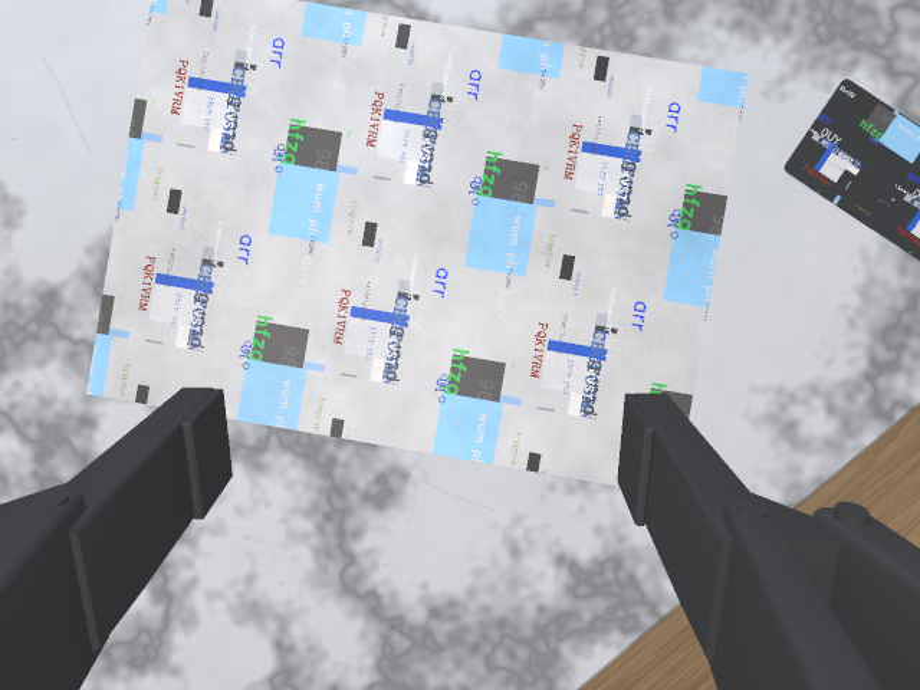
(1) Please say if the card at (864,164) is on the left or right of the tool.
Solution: right
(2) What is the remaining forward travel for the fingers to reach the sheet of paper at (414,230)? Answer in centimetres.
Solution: 19.0
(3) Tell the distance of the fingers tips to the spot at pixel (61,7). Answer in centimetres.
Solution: 32.2
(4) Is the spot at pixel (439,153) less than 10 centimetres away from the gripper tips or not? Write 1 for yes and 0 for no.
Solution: 0
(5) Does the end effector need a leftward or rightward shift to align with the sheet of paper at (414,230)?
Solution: left
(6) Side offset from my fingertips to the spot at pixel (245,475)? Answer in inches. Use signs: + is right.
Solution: -4.0
